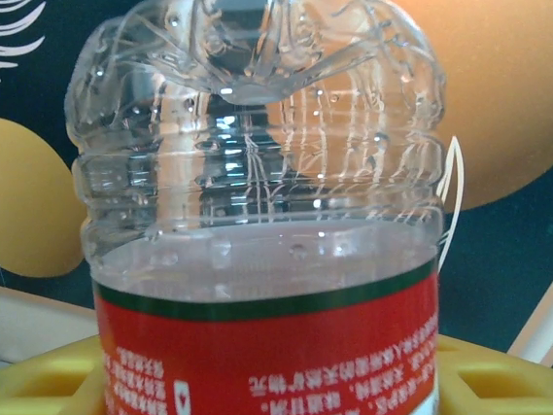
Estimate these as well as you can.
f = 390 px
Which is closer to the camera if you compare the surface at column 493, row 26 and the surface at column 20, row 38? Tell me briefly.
The surface at column 493, row 26, by the look of it.
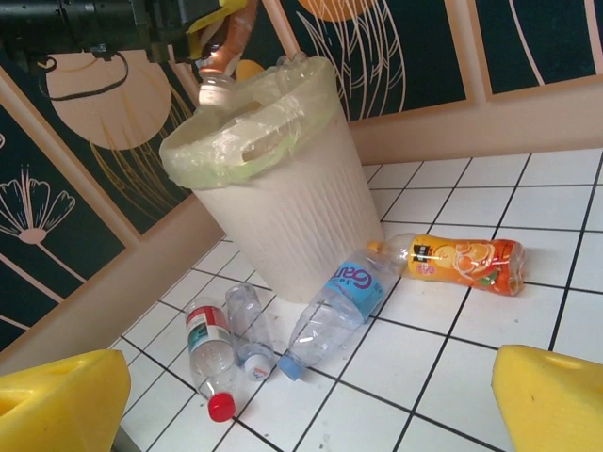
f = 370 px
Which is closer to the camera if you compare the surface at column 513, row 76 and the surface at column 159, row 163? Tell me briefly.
The surface at column 513, row 76, by the look of it.
